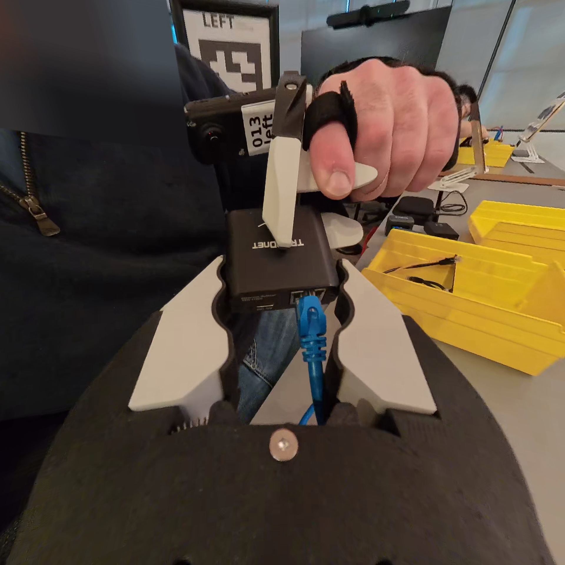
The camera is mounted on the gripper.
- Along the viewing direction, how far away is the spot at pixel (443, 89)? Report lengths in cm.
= 14
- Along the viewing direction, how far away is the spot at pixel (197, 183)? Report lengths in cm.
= 31
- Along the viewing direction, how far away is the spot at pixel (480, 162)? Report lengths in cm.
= 111
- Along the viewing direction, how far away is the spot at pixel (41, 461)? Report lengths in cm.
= 21
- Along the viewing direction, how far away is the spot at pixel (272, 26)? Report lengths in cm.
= 58
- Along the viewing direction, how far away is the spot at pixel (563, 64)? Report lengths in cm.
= 307
